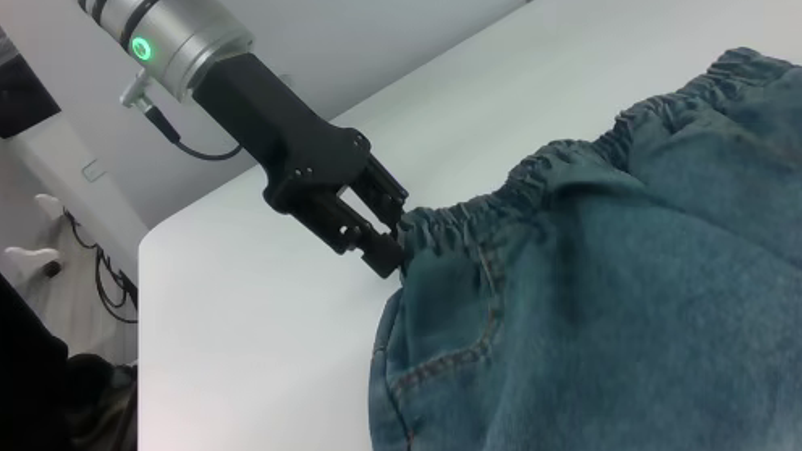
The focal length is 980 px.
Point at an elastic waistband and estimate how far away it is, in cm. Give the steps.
Pixel: (437, 230)
Edge pixels: (407, 251), (784, 61)
Size in pixels = sqrt((784 - 407)**2 + (251 - 61)**2) = 422 px
True size ~ 22.9 cm
Distance from the camera = focal length * true size / size in pixels = 980 * 22.9 / 422 = 53.2 cm
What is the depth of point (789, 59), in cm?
56.1
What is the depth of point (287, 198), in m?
0.491
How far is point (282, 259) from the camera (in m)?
0.667
